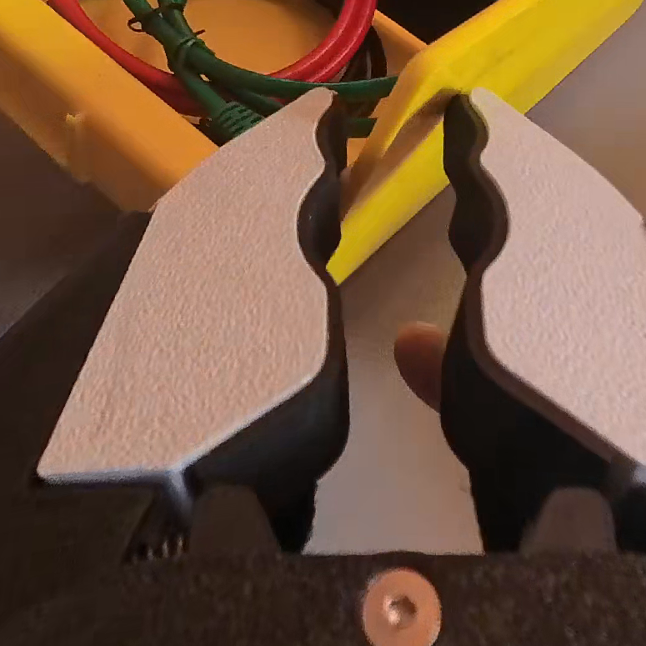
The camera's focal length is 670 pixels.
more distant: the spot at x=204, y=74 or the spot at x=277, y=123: The spot at x=204, y=74.
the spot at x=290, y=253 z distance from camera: 89 mm.
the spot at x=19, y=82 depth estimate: 158 mm.
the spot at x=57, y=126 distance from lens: 158 mm.
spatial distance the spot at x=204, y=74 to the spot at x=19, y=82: 44 mm.
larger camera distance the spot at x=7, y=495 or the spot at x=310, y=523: The spot at x=310, y=523.
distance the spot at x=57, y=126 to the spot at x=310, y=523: 119 mm.
